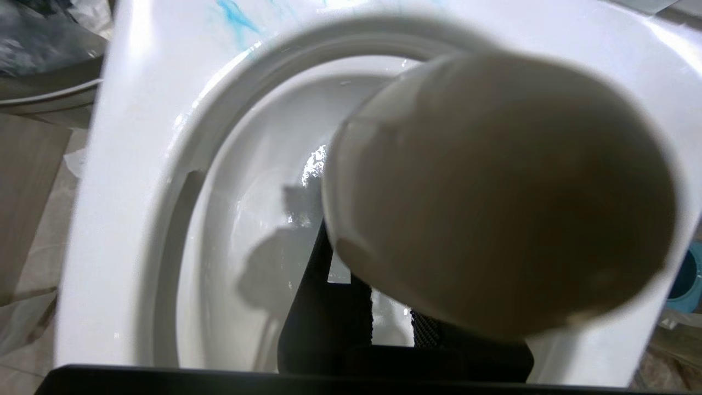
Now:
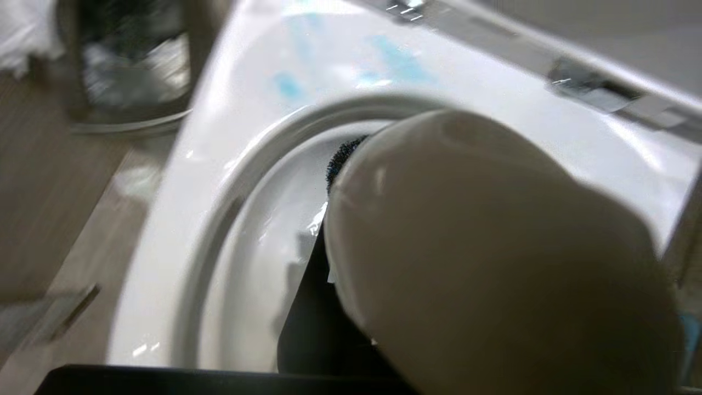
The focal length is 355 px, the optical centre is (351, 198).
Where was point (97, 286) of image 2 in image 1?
hidden
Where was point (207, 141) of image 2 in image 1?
[138, 98]
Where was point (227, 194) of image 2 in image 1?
[177, 165]
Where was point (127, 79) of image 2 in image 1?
[43, 35]
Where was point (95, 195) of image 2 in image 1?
[46, 181]
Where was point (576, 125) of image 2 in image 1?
[611, 33]
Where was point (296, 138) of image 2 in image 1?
[259, 85]
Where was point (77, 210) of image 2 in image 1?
[27, 200]
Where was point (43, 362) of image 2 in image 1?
[25, 365]
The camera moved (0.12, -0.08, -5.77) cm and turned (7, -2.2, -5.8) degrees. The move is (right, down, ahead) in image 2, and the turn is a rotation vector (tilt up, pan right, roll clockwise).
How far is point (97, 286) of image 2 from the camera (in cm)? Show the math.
In image 1: hidden, so can't triangulate
Depth ≈ 66.0 cm
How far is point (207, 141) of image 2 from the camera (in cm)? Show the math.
In image 1: (138, 98)
Lens distortion: small
With the camera's turn undone = (138, 98) rotated by (-7, 2.2, 5.8) degrees = (170, 126)
Disparity in x = 170 - 207 = -37 px
Pixels from centre = 170 - 351 = -181 px
Depth = (focal length * move right - pixels from centre * move ahead) / disparity = (355 * 0.12 - (-181) * (-5.77)) / (-37) = (42.6 - 1044.37) / (-37) = -1001.77 / (-37) = 27.1 cm
